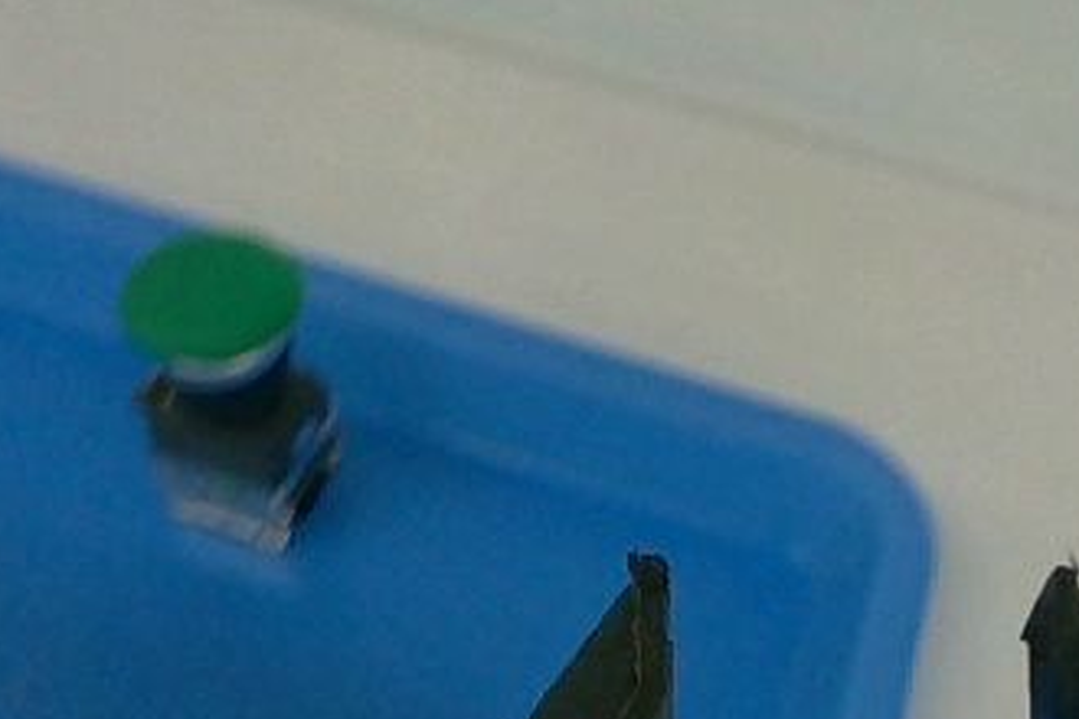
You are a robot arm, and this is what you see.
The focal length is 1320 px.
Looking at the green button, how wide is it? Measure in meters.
0.037
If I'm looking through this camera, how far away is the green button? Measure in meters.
0.279
